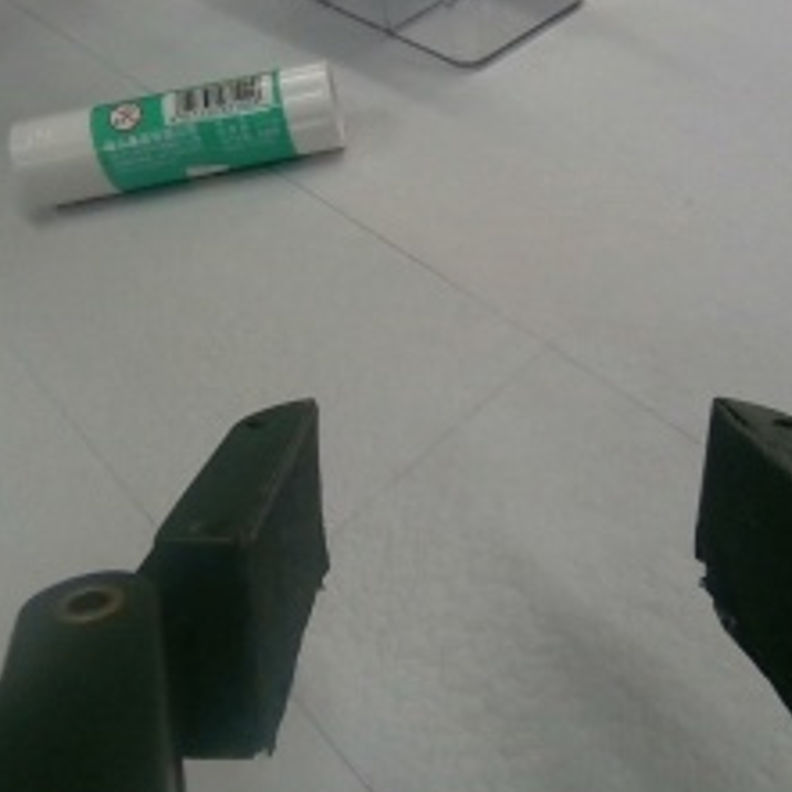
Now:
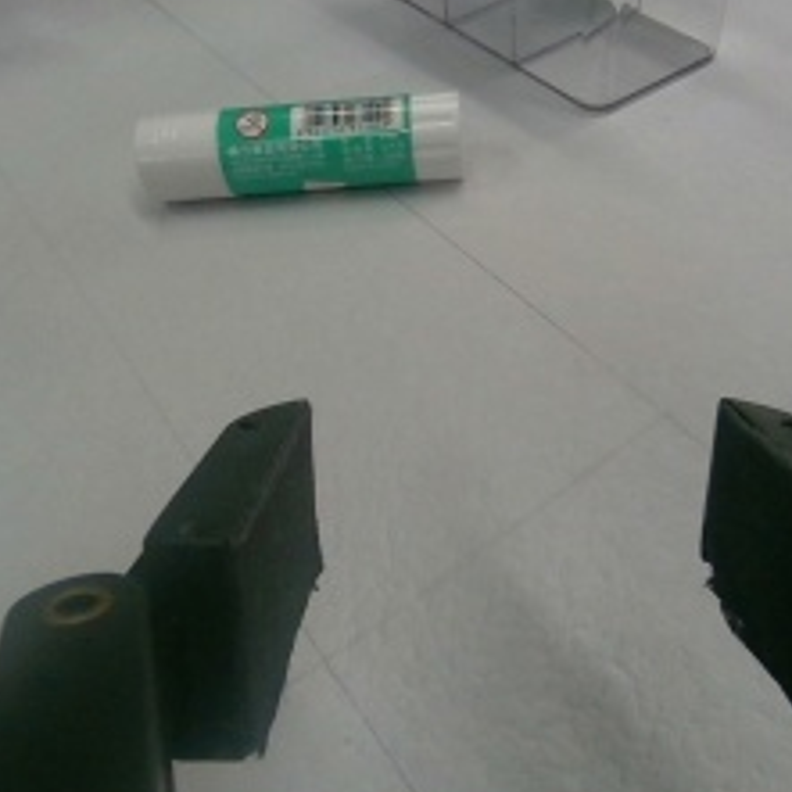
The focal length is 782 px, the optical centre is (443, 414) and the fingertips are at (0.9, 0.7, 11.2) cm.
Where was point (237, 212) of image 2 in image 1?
[124, 207]
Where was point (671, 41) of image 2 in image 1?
out of view
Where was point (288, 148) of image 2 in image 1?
[164, 137]
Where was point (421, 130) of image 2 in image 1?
[292, 103]
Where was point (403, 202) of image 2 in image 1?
[286, 177]
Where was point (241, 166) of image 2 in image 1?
[121, 160]
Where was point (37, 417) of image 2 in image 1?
out of view
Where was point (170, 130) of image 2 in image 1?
[44, 133]
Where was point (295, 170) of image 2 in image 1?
[175, 157]
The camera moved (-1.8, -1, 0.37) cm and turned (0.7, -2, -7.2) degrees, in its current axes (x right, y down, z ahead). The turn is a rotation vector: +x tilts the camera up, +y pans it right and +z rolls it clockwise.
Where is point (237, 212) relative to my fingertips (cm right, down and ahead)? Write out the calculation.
In image 1: (124, 207)
Lens distortion: small
Corrected for the turn = (124, 207) rotated by (-0.7, 2, 7.2) degrees = (184, 184)
Shift in x = 184 - 237 = -53 px
Pixels from centre = 184 - 443 = -259 px
Depth = (focal length * move right - pixels from centre * move ahead) / shift = (782 * (-1.8) - (-259) * 0.37) / (-53) = (-1407.6 - (-95.83)) / (-53) = -1311.77 / (-53) = 24.8 cm
Right of the camera = (x - centre x) * depth / focal length = (237 - 443) * 24.8 / 782 = -6.5 cm
Down from the camera = (y - centre y) * depth / focal length = (212 - 414) * 24.8 / 782 = -6.4 cm
Offset = (right, down, depth) - fingertips = (-6.5, -6.4, 24.8) - (0.9, 0.7, 11.2) = (-7.4, -7.1, 13.6) cm
Would closing now pinch that exact spot? no
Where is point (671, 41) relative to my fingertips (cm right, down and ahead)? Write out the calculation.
In image 1: out of view, so can't triangulate
Depth by eye ≈ 27.5 cm
Right of the camera = (x - centre x) * depth / focal length = (671 - 443) * 27.5 / 782 = 8.0 cm
Down from the camera = (y - centre y) * depth / focal length = (41 - 414) * 27.5 / 782 = -13.1 cm
Offset = (right, down, depth) - fingertips = (8.0, -13.1, 27.5) - (0.9, 0.7, 11.2) = (7.1, -13.8, 16.3) cm
Would closing now pinch that exact spot? no
